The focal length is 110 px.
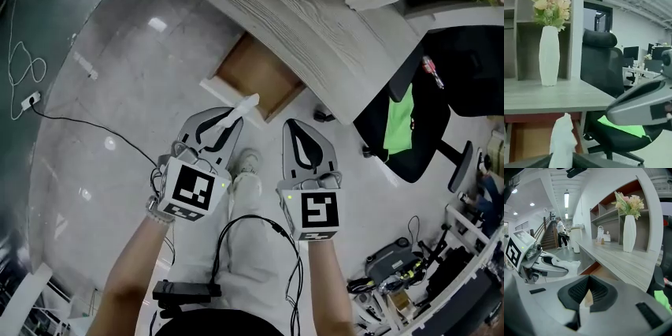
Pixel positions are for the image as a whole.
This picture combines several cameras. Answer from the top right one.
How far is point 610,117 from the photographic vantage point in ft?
0.477

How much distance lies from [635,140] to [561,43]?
637mm

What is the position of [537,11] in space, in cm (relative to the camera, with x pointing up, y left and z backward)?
(23.0, 14.1, -28.4)

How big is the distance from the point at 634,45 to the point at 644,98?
14.192 feet

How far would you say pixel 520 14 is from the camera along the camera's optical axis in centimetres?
41.0

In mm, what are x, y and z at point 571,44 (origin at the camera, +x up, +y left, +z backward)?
(186, 71, -500)

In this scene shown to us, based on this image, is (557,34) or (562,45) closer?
(557,34)

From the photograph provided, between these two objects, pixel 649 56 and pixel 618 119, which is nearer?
pixel 618 119

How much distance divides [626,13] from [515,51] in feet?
13.843

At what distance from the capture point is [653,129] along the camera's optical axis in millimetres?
643

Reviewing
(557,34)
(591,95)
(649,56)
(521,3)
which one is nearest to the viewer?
(591,95)

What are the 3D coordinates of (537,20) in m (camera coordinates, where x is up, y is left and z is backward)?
(0.213, 0.153, -0.310)

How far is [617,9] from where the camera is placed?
11.109 ft

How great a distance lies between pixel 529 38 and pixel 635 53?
2.871 meters

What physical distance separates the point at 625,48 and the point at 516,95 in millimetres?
3425

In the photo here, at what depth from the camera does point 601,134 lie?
0.590 meters

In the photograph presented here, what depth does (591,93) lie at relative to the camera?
327 millimetres

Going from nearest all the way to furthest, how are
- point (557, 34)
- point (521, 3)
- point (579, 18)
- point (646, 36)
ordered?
1. point (557, 34)
2. point (521, 3)
3. point (579, 18)
4. point (646, 36)

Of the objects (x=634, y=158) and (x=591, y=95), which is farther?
(x=634, y=158)

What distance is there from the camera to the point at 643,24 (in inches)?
152.09

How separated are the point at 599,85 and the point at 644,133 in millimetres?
507

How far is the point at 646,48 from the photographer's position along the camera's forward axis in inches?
162.16

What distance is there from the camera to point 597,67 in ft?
3.149
